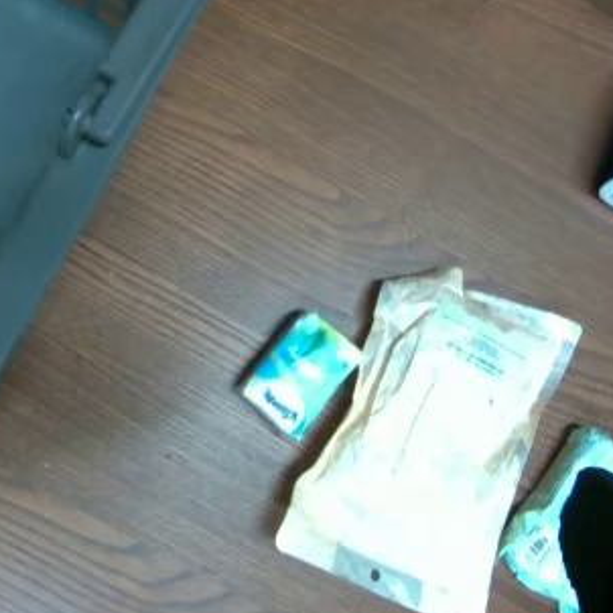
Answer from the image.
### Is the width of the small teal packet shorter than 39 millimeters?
no

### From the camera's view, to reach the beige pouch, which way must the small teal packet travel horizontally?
right

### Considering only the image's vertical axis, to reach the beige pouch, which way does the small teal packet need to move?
down

